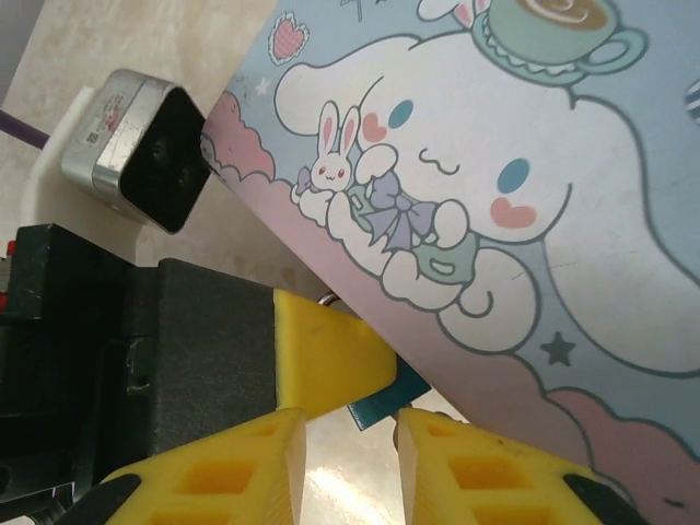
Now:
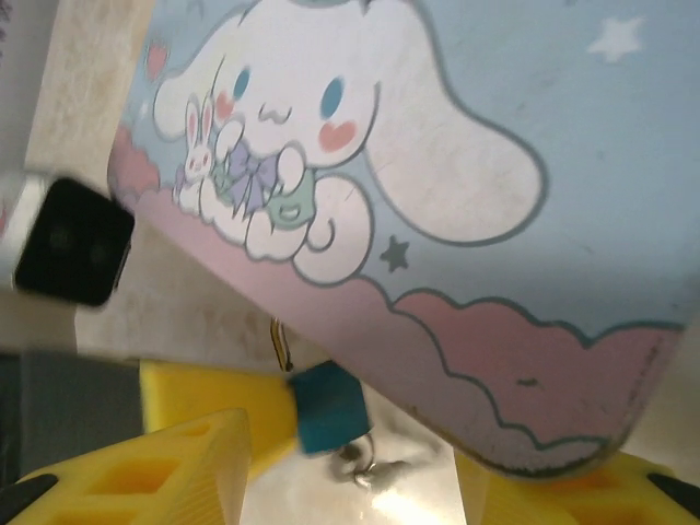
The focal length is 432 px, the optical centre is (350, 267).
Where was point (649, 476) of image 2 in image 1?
on the gripper
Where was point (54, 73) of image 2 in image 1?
out of view
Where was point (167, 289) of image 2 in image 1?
[193, 226]
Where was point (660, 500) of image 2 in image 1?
on the gripper
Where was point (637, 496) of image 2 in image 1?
on the gripper
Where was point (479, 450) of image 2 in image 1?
on the gripper
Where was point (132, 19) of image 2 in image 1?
out of view
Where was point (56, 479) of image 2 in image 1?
on the gripper
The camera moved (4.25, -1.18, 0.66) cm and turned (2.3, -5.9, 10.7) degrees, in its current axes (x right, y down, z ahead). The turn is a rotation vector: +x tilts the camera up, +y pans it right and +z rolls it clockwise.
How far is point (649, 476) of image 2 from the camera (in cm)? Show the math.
Match in image 1: it moves with the camera, so can't triangulate
Depth by eye ~ 6.3 cm
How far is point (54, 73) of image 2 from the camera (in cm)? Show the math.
Match in image 1: out of view, so can't triangulate
Depth by eye ~ 50.1 cm
